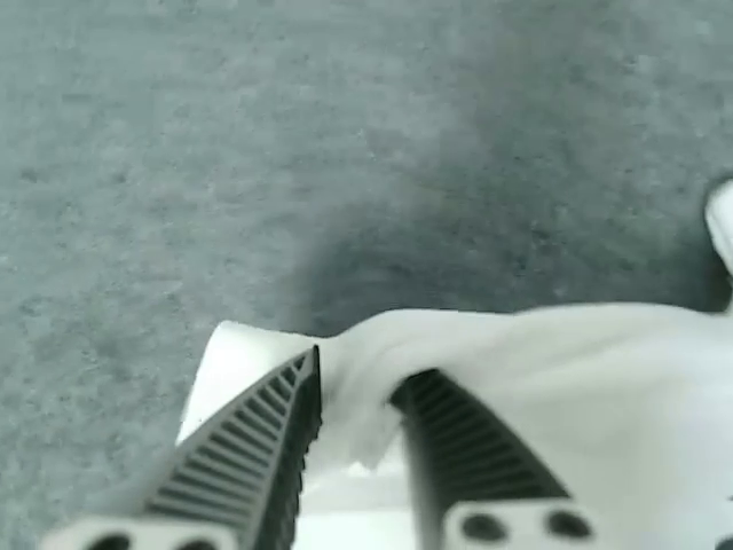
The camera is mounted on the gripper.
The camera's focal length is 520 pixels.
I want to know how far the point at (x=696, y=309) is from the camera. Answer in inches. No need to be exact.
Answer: 7 in
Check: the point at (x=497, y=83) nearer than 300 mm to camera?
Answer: yes
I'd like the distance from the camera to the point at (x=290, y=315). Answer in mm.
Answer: 191 mm
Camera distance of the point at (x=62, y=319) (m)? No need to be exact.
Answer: 0.20 m
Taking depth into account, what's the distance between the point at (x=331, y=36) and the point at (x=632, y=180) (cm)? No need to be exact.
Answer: 12 cm
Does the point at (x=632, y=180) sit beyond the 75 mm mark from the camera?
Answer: yes
